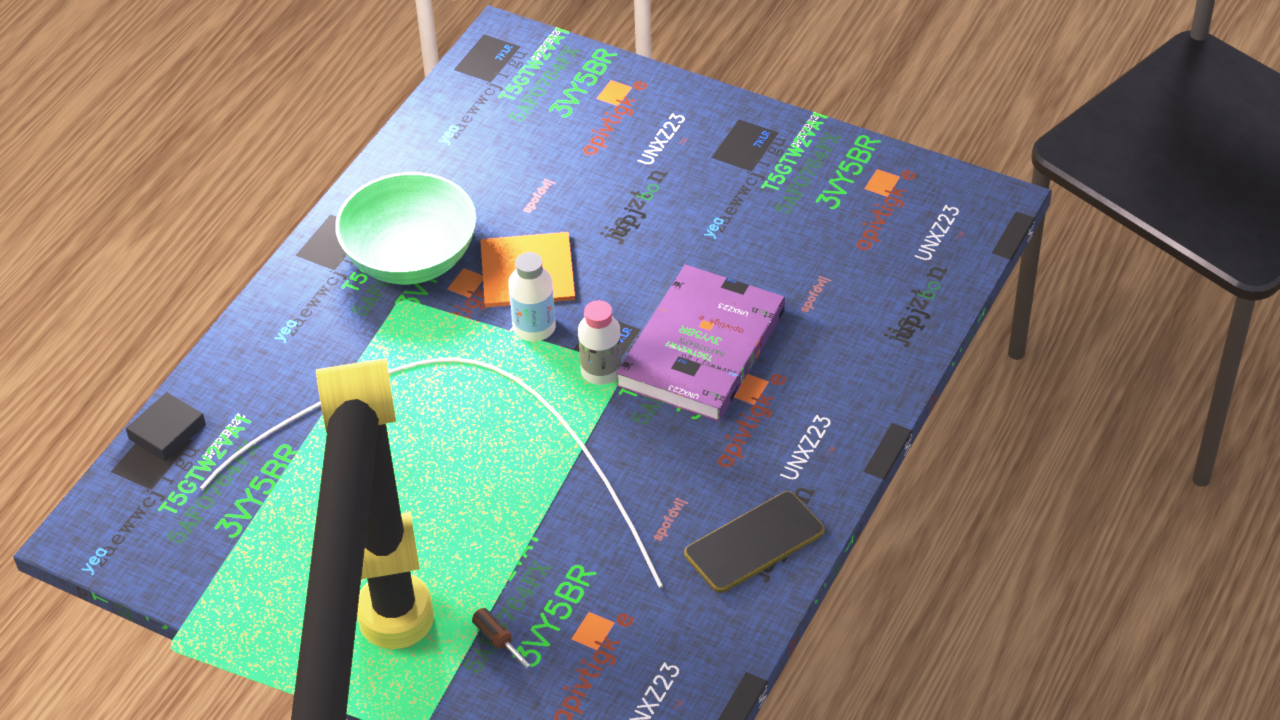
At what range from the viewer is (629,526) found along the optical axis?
2486 mm

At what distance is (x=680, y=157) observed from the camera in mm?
2864

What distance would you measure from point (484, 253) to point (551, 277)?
5.96 inches

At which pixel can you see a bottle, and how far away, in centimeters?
(532, 299), 261.5 centimeters

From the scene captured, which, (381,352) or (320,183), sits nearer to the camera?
(381,352)

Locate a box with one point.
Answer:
[165,426]

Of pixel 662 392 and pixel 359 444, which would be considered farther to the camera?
pixel 662 392

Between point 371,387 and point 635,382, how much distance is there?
1.893ft

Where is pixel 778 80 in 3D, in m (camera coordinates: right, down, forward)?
(0.258, -0.521, 4.365)

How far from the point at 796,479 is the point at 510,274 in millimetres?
443

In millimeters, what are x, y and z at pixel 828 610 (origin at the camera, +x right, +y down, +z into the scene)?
(287, 381, 3564)

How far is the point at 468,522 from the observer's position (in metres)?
2.497

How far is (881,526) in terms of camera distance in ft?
12.034

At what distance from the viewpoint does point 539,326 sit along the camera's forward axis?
8.694 ft

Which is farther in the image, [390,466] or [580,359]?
[580,359]

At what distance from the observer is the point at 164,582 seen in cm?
245.6

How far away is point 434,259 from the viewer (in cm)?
275.3

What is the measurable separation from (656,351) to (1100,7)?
2154mm

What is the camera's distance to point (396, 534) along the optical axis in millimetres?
2275
